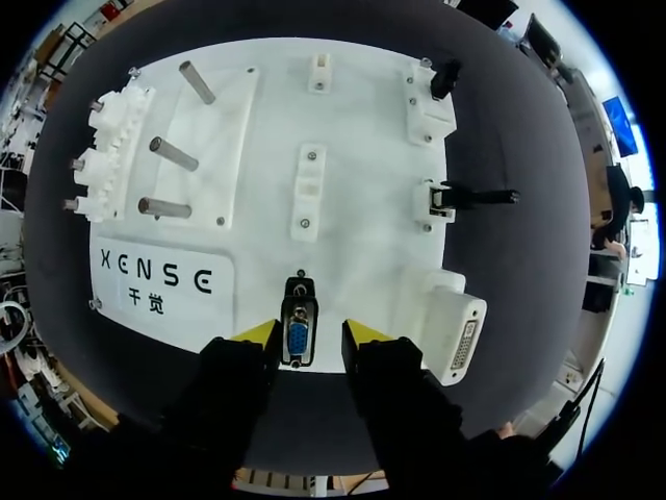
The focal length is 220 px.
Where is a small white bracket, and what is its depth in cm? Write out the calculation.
Position in the image: (308, 188)
Opposite edges: (295, 191), (322, 194)
Size in the image = √((322 − 295)² + (194 − 191)²) = 27 px
Physical size ≈ 1.5 cm
Depth = focal length × physical size ÷ size in the image = 220 × 1.5 ÷ 27 = 12.2 cm
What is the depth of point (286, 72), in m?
0.124
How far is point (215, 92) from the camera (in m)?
0.116
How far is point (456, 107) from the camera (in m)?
0.142
